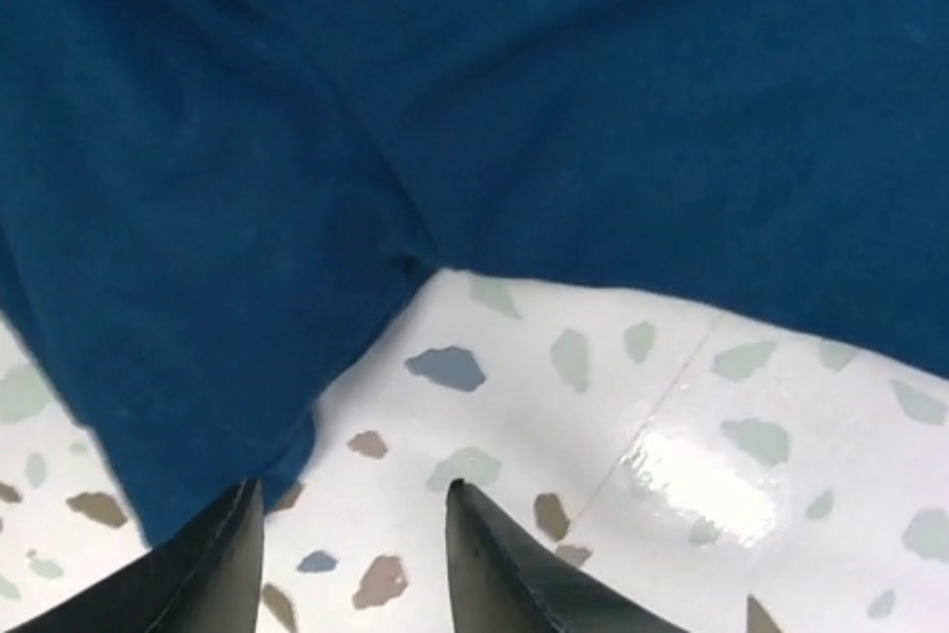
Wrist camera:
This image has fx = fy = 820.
- the navy cloth near (x=221, y=118) along-axis distance ahead of gripper: 0.08 meters
- sideways alignment to the navy cloth near (x=221, y=118): left 0.03 meters
